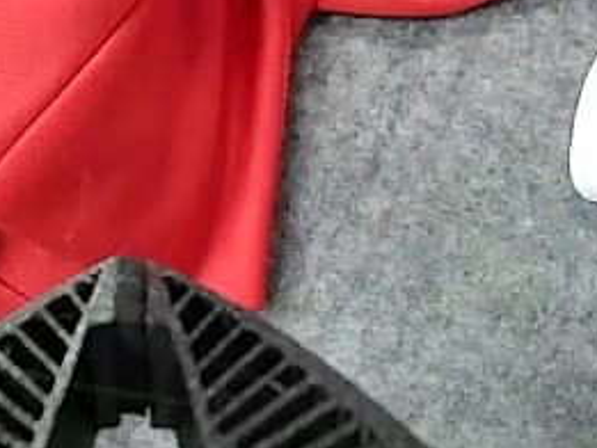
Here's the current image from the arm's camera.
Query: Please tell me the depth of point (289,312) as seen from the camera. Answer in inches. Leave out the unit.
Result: 9.8
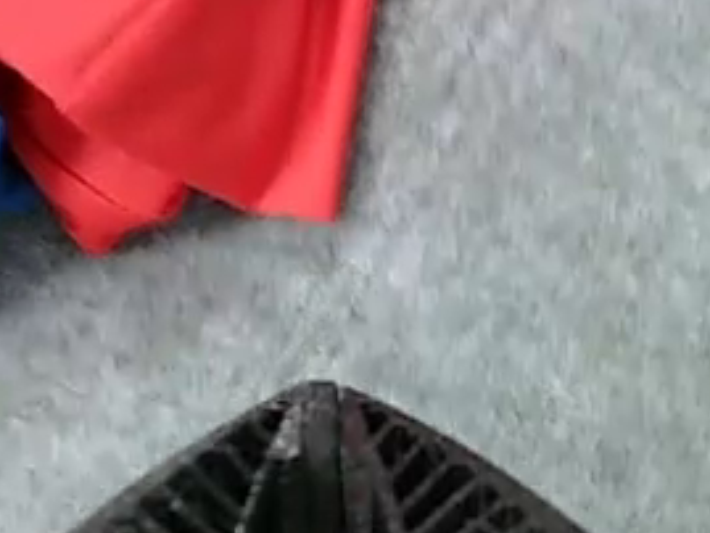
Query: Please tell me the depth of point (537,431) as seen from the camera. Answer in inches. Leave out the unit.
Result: 11.0
